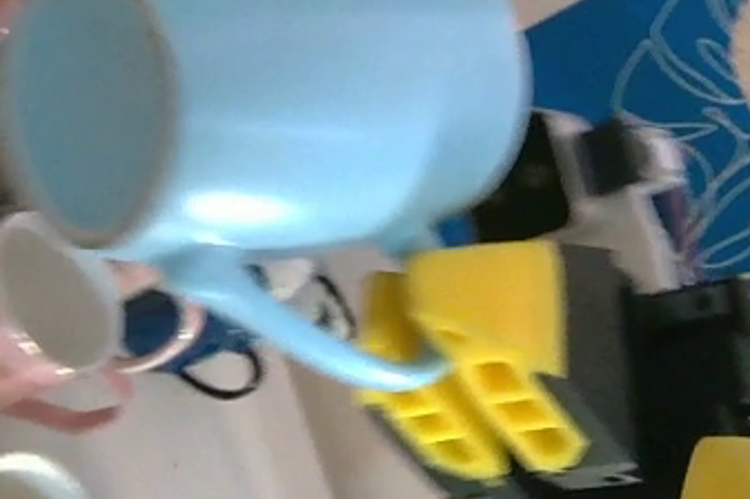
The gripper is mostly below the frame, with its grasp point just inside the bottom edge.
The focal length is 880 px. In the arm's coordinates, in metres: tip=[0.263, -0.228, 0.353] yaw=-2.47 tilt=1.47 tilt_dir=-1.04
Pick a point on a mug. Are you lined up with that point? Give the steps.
Mug: at (294, 85)
Spot straight below the gripper: below the image
Offset right in the image: about 0.001 m
Offset up in the image: about 0.086 m
Image right, in the arm's axes = (cos(yaw), sin(yaw)) = (cos(-2.47), sin(-2.47)) = (-0.783, -0.622)
Image up, in the arm's axes = (-sin(yaw), cos(yaw)) = (0.622, -0.783)
Move = offset right * image right + offset up * image up = 0.001 * (-0.783, -0.622) + 0.086 * (0.622, -0.783) = (0.053, -0.068) m
Target = tip + move = (0.263, -0.228) + (0.053, -0.068) = (0.316, -0.296) m
Distance to move = sqrt(0.053^2 + (-0.068)^2) = 0.086 m
Lined up (within 0.02 m)? 0.086 >= 0.02, so no
